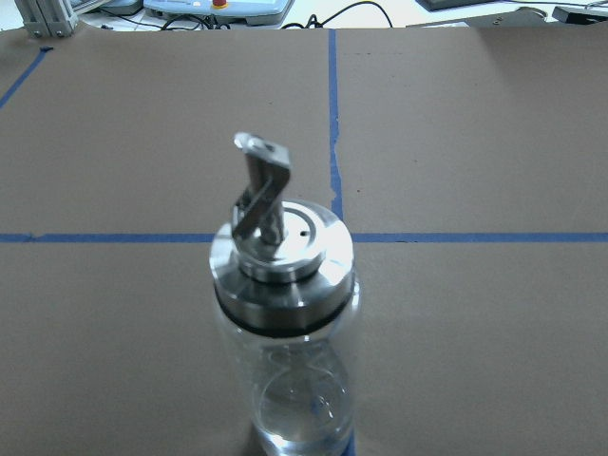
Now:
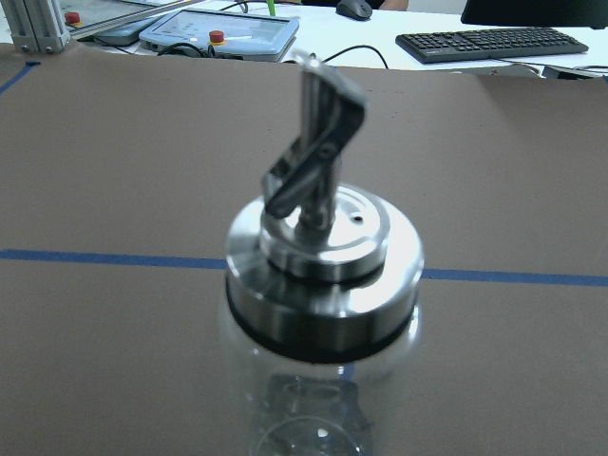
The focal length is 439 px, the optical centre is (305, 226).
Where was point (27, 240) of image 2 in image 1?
[63, 225]
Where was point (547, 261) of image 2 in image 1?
[526, 221]
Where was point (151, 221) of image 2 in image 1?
[167, 201]
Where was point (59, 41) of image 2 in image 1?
[68, 24]
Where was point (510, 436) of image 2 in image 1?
[475, 376]
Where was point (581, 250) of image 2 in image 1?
[560, 208]
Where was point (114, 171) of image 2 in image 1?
[131, 155]
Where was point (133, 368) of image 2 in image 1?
[161, 330]
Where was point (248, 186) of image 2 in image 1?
hidden
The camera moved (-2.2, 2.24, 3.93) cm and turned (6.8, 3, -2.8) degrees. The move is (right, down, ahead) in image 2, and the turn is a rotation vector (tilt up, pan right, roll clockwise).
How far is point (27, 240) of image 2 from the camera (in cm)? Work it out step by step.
Match in image 1: (63, 225)
Lens distortion: small
With the camera's turn undone = (63, 225) rotated by (-6.8, -3, 2.8) degrees = (30, 265)
Parallax in y = 265 − 240 = 25 px
Pixels from centre = 265 − 226 = 39 px
Depth = (focal length × move down − pixels from centre × move ahead) / parallax = (439 × 2.24 − 39 × 3.93) / 25 = (983.36 − 153.27) / 25 = 830.09 / 25 = 33.2 cm
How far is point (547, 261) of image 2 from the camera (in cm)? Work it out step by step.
Match in image 1: (526, 221)
Lens distortion: small
With the camera's turn undone = (526, 221) rotated by (-6.8, -3, 2.8) degrees = (498, 283)
Parallax in x = 498 − 547 = -49 px
Pixels from centre = 498 − 305 = 193 px
Depth = (focal length × move right − pixels from centre × move ahead) / parallax = (439 × (-2.2) − 193 × 3.93) / (-49) = (-965.8 − 758.49) / (-49) = -1724.29 / (-49) = 35.2 cm
